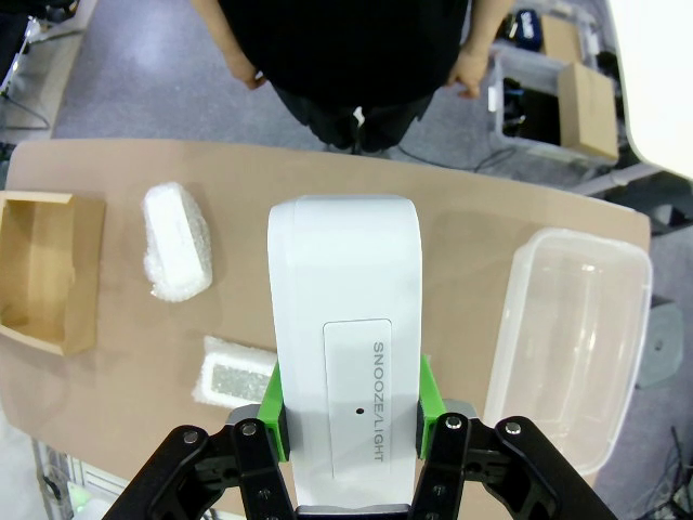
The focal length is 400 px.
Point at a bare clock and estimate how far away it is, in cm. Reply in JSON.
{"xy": [344, 294], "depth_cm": 10.8}
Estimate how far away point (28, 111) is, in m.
1.480
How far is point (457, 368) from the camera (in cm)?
54.3
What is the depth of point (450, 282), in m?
0.540
